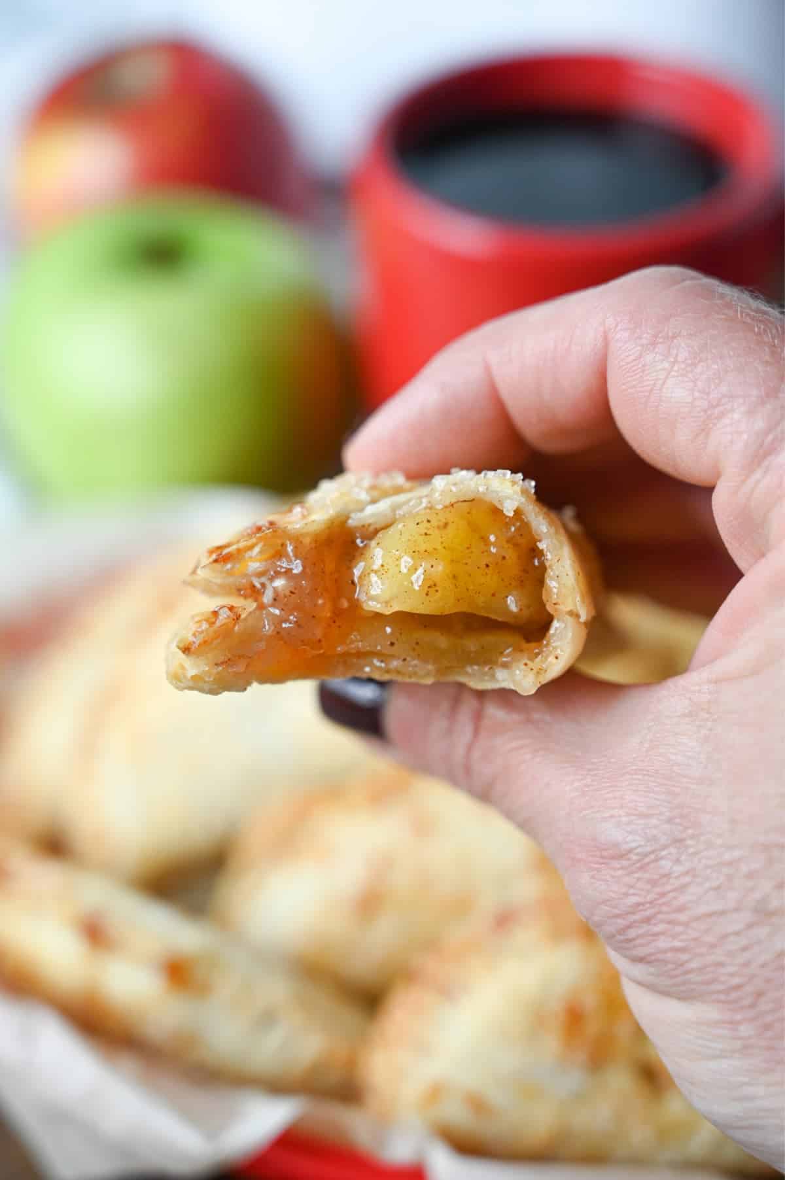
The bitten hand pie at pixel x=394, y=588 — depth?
approximately 25.9cm
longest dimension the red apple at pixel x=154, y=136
approximately 7.2cm
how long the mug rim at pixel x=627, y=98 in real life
approximately 9.2cm
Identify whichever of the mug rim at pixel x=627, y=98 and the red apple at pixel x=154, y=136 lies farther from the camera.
the red apple
